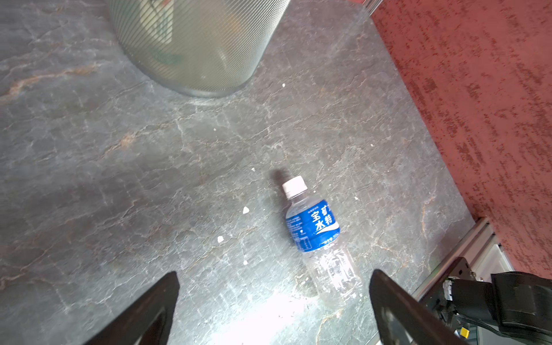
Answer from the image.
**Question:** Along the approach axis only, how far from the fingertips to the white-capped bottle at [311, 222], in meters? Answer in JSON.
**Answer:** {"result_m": 0.129}

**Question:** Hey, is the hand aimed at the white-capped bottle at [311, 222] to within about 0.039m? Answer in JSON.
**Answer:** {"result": false}

